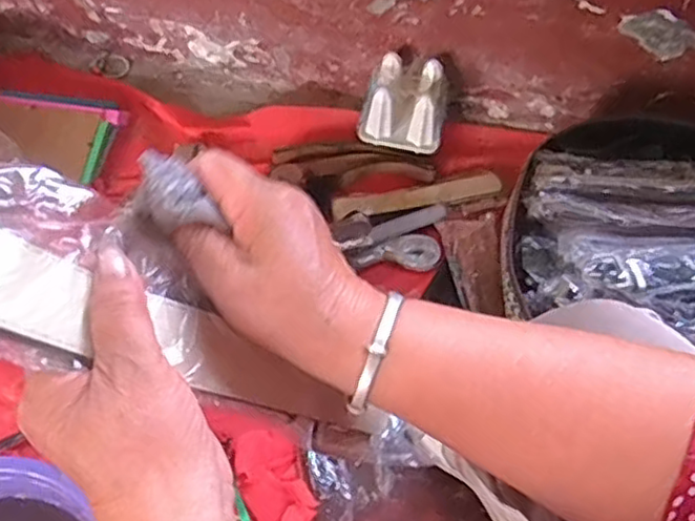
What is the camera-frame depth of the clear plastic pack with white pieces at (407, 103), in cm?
102.3
